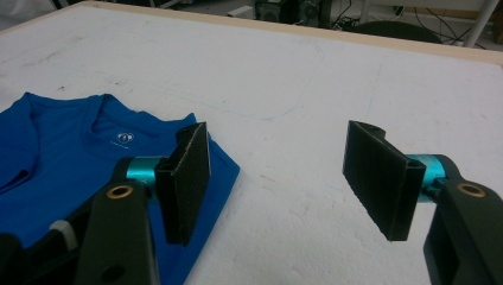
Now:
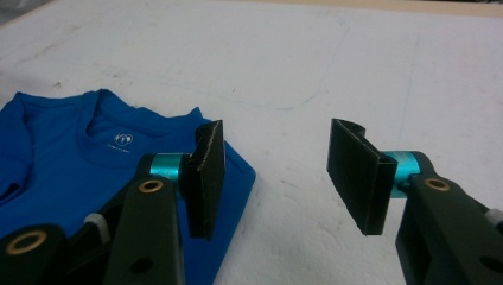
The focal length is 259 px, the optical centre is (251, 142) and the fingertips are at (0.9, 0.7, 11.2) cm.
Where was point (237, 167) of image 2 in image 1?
[224, 164]
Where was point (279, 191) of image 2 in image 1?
[258, 184]
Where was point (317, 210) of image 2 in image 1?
[289, 199]
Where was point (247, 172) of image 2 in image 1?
[232, 168]
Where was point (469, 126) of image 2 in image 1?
[413, 138]
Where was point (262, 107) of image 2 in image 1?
[248, 116]
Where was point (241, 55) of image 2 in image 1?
[231, 72]
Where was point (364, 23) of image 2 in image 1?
[338, 52]
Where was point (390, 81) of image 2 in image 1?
[356, 101]
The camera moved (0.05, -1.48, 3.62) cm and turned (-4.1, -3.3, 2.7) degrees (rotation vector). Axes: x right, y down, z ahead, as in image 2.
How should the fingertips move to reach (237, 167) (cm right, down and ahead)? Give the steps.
In image 1: (224, 164)
Lens distortion: small
Without the rotation = (224, 164) rotated by (4.1, 3.3, -2.7) degrees = (240, 146)
Shift in y = 146 - 167 = -21 px
Pixels from centre = 146 - 142 = 4 px
Depth = (focal length * move down - pixels from centre * move ahead) / shift = (259 * (-1.48) - 4 * 3.62) / (-21) = (-383.32 - 14.48) / (-21) = -397.8 / (-21) = 18.9 cm
Right of the camera = (x - centre x) * depth / focal length = (237 - 251) * 18.9 / 259 = -1.0 cm
Down from the camera = (y - centre y) * depth / focal length = (167 - 142) * 18.9 / 259 = 1.8 cm
From the fingertips = (right, down, depth) - fingertips = (-1.0, 1.8, 18.9) - (0.9, 0.7, 11.2) = (-1.9, 1.1, 7.7) cm
Between the fingers? no
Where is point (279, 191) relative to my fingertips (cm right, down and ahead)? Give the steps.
In image 1: (258, 184)
Lens distortion: small
Without the rotation = (258, 184) rotated by (4.1, 3.3, -2.7) degrees = (274, 165)
Shift in y = 165 - 191 = -26 px
Pixels from centre = 165 - 142 = 23 px
Depth = (focal length * move down - pixels from centre * move ahead) / shift = (259 * (-1.48) - 23 * 3.62) / (-26) = (-383.32 - 83.26) / (-26) = -466.58 / (-26) = 17.9 cm
Right of the camera = (x - centre x) * depth / focal length = (279 - 251) * 17.9 / 259 = 1.9 cm
Down from the camera = (y - centre y) * depth / focal length = (191 - 142) * 17.9 / 259 = 3.4 cm
From the fingertips = (right, down, depth) - fingertips = (1.9, 3.4, 17.9) - (0.9, 0.7, 11.2) = (1.0, 2.7, 6.7) cm
Between the fingers? no
